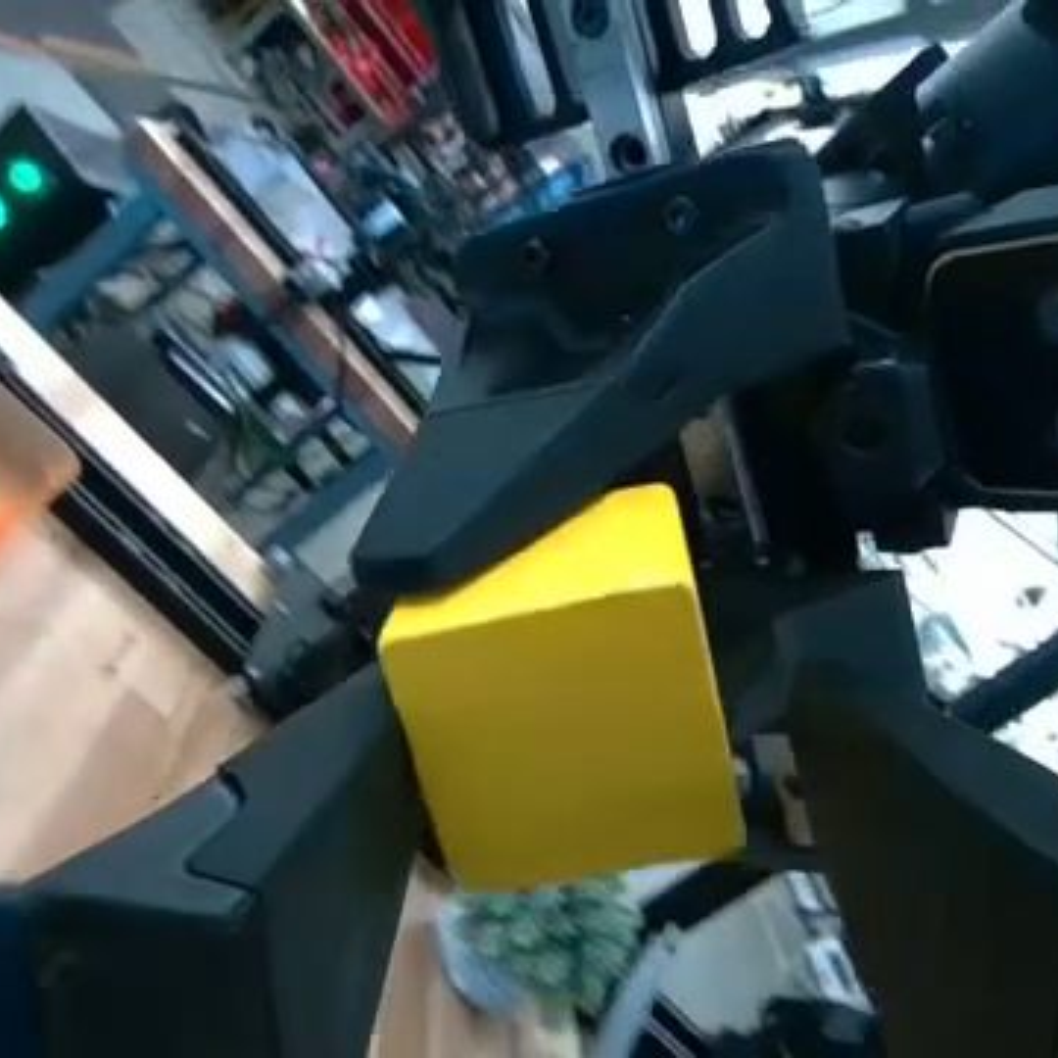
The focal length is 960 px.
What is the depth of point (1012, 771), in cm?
7.6
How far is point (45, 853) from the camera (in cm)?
47.4
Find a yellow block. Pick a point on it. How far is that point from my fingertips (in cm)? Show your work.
Where the fingertips would meet: at (629, 704), depth ≈ 11.0 cm
Yellow block: at (551, 686), depth ≈ 9.7 cm
Forward = object depth - fingertip depth = 9.7 - 11.0 = -1.3 cm
Right of the fingertips ≈ -0.9 cm
Down from the fingertips ≈ -0.4 cm
Straight-line distance = sqrt(forward^2 + right^2 + down^2) = sqrt((-1.3)^2 + (-0.9)^2 + (-0.4)^2) = 1.6 cm
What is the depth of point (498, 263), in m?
0.167
